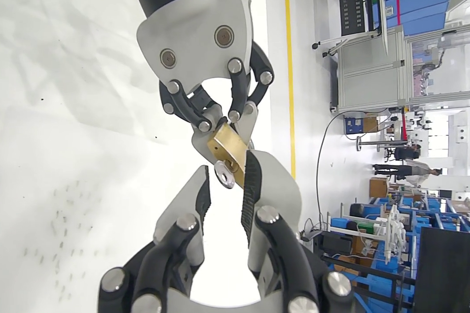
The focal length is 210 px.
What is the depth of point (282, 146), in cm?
209.4
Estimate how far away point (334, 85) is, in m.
3.062
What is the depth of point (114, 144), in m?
0.279
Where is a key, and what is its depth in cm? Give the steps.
Pixel: (224, 173)
Endpoints: (215, 163), (233, 187)
Size in pixels = √((233 − 215)² + (187 − 163)²) = 30 px
Physical size ≈ 2.1 cm
Depth = focal length × physical size ÷ size in pixels = 210 × 2.1 ÷ 30 = 14.7 cm
